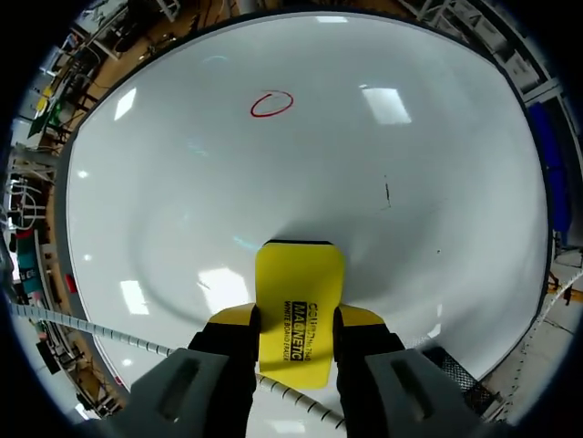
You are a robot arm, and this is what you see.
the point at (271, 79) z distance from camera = 12.7 cm
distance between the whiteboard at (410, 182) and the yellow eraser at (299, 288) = 11.0 cm
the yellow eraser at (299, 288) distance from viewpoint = 9.4 cm
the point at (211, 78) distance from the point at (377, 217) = 18.8 cm
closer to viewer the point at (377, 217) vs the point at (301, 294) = the point at (301, 294)
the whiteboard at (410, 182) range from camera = 12.4 cm
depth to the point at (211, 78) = 12.9 cm
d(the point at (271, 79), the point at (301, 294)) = 16.1 cm
